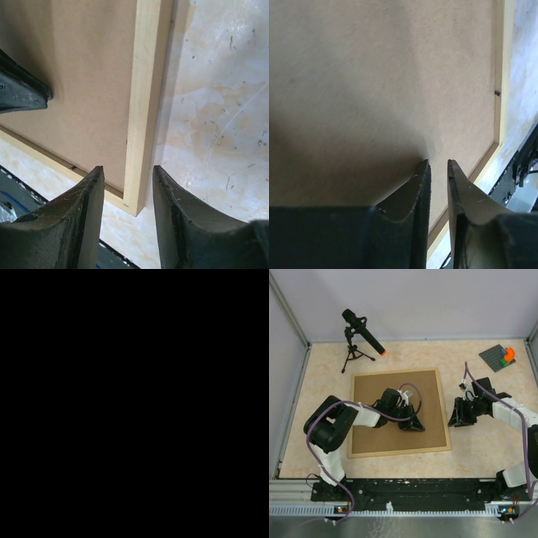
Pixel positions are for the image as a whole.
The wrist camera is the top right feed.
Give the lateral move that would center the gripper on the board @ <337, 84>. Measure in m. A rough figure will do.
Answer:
left: 0.04
